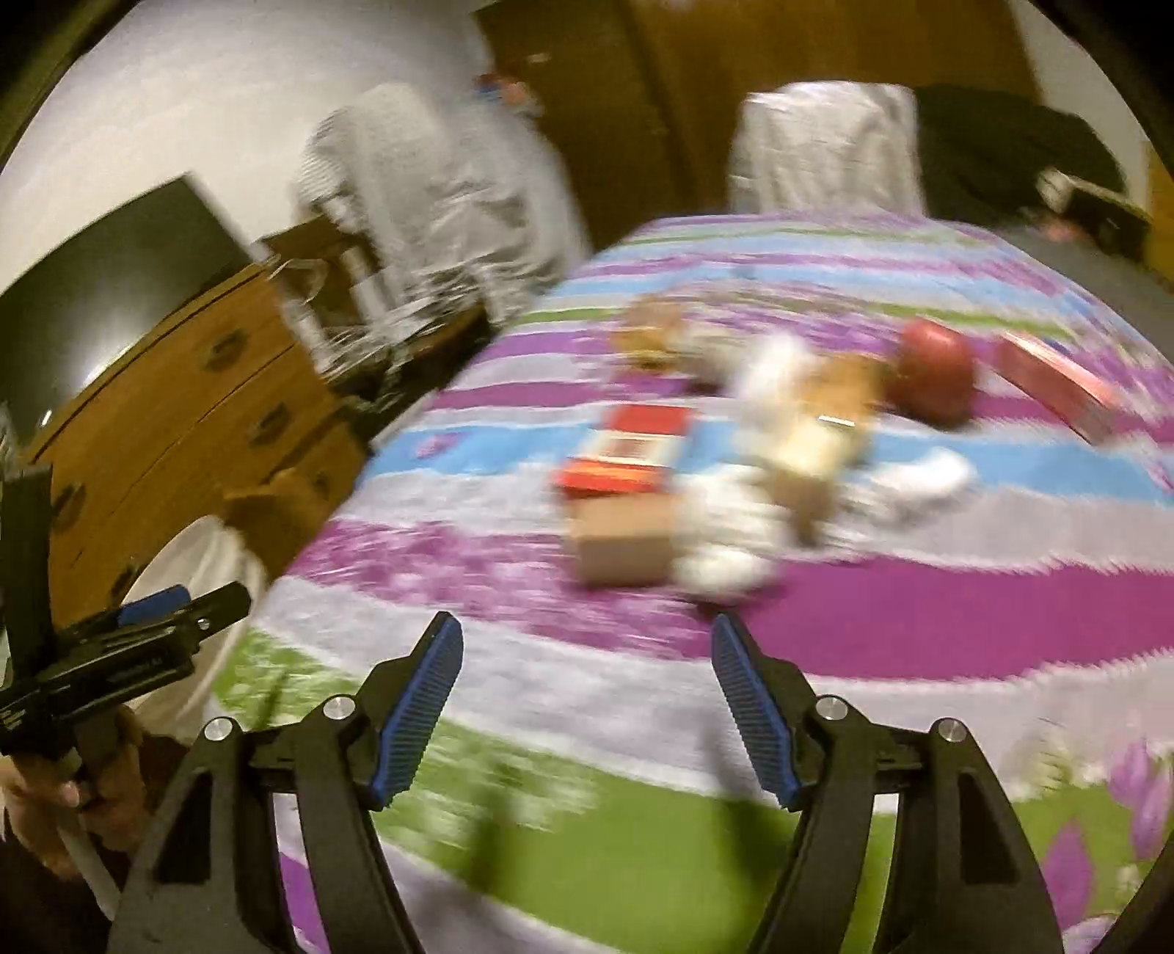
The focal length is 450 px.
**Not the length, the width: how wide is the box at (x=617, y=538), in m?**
0.045

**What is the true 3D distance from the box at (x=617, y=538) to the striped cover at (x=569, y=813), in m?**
0.110

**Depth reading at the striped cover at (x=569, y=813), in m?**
0.125

